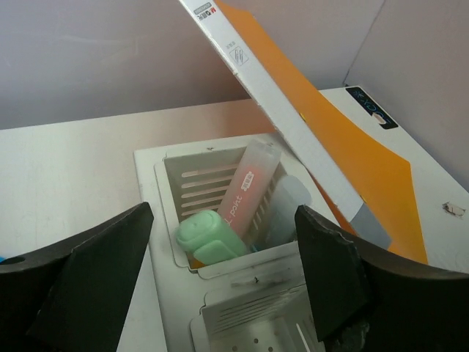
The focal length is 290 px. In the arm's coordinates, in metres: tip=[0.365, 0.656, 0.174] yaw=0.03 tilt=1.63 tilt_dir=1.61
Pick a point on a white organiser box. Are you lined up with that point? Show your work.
White organiser box: at (243, 300)
Spot straight below the gripper: (199, 304)
Offset right in the picture ≈ 0.015 m
Offset up in the picture ≈ -0.037 m
Picture right, in the arm's axes = (cos(yaw), sin(yaw)) = (cos(0.03), sin(0.03)) = (1.000, 0.030)
Picture up, in the arm's axes = (-sin(yaw), cos(yaw)) = (-0.030, 1.000)
Move = offset right × picture right + offset up × picture up = 0.015 × (1.000, 0.030) + (-0.037) × (-0.030, 1.000) = (0.016, -0.037) m
Target = tip + move = (0.365, 0.656) + (0.016, -0.037) = (0.381, 0.619) m
Distance to move = √(0.016² + (-0.037)²) = 0.040 m
Lined up (within 0.02 m)? 0.040 ≥ 0.02, so no
